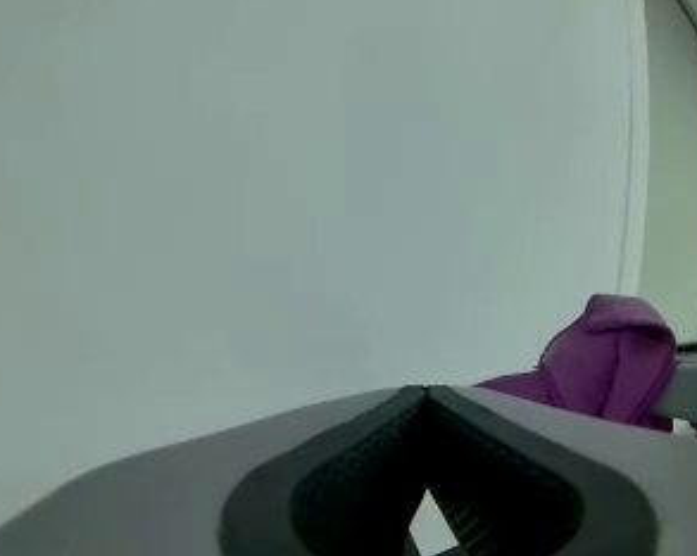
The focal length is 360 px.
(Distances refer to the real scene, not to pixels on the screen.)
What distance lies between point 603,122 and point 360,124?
1.606ft

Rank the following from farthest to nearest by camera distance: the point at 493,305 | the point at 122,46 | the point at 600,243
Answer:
1. the point at 600,243
2. the point at 493,305
3. the point at 122,46

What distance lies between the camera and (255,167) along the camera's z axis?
305 millimetres

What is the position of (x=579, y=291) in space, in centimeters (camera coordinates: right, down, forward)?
(38.5, 3.4, 53.1)

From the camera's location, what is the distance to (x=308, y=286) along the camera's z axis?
13.55 inches

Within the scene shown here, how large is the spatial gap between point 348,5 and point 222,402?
0.404 meters

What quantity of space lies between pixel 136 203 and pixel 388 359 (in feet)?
0.935

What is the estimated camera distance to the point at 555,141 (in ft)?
1.478

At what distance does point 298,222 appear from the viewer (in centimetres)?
33.0

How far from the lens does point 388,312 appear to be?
1.258 feet

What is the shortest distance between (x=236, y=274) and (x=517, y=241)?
35.2 cm

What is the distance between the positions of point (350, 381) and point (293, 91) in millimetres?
292

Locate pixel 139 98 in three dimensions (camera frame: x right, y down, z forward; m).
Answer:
(-0.177, -0.138, 0.259)

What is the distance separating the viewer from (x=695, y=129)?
114.3cm

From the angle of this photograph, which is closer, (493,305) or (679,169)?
(493,305)

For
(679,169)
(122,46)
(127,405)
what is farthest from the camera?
(679,169)

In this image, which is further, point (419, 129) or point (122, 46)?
point (419, 129)

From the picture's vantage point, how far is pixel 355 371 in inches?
14.93

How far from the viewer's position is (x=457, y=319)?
0.424m

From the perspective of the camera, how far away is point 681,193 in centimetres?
108.6

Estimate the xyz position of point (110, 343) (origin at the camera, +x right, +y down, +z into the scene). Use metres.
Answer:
(-0.198, 0.059, 0.287)

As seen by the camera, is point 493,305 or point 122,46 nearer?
point 122,46

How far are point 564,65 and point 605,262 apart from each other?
0.367 meters
